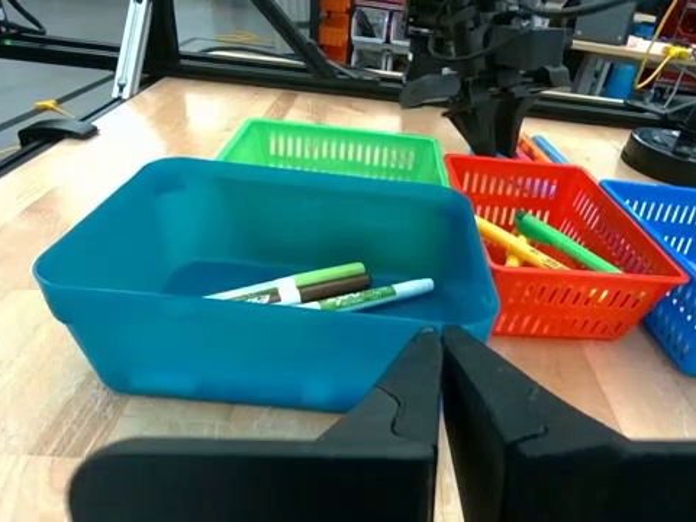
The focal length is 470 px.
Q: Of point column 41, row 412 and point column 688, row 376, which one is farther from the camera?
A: point column 688, row 376
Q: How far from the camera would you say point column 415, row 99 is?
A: 41.2cm
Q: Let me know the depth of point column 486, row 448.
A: 6.9cm
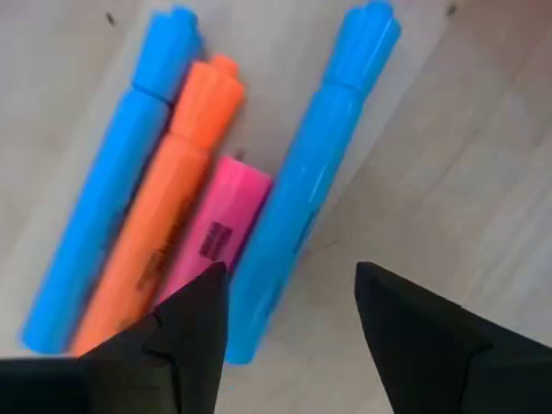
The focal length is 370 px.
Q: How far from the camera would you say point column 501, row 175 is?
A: 12.5cm
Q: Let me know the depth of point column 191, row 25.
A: 11.5cm
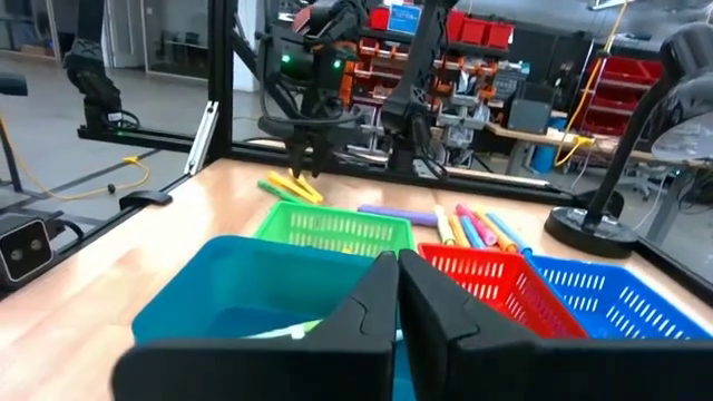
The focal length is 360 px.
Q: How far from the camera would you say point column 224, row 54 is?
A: 63.4cm
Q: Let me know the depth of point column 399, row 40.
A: 220.6cm
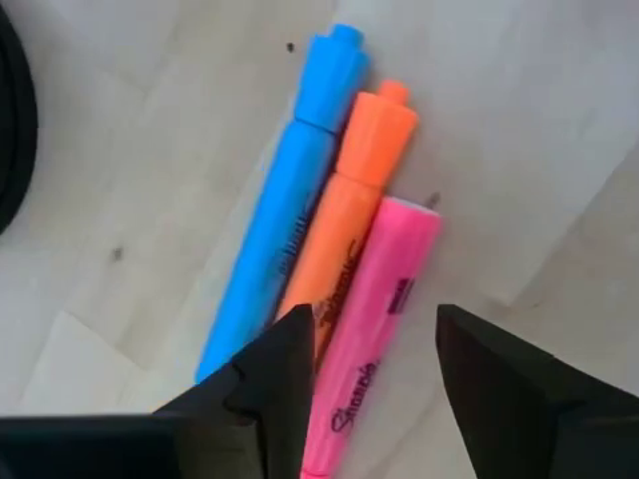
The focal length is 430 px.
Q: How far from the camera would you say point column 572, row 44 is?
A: 11.3cm
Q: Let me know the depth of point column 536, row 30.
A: 11.4cm
